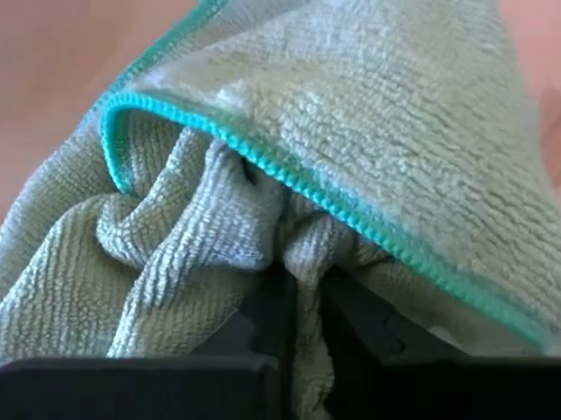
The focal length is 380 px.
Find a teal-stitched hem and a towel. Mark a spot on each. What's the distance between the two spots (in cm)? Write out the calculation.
Teal-stitched hem: at (170, 108), depth ~ 8.7 cm
Towel: at (308, 140), depth ~ 8.1 cm
Difference across the image ~ 3.2 cm
Depth difference = 8.7 - 8.1 = 0.6 cm
Total distance = sqrt(difference across the image**2 + depth difference**2) = sqrt(3.2**2 + 0.6**2) = 3.3 cm
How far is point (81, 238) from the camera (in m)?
0.099
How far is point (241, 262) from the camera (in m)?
0.092
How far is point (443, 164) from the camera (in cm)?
8.0
